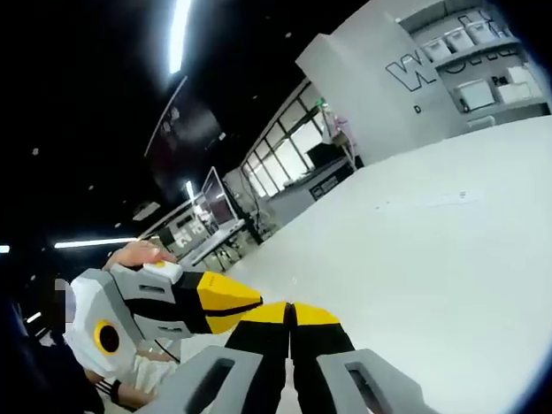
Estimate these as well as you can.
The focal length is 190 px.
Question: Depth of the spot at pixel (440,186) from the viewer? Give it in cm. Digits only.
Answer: 30.9

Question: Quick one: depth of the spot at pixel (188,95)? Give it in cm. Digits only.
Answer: 58.3

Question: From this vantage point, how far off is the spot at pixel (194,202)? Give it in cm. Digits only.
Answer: 535.5

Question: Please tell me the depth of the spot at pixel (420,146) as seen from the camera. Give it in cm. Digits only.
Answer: 177.1

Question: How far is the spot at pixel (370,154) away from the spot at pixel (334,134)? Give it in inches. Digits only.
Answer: 23.1

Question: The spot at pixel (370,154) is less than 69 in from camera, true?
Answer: No.

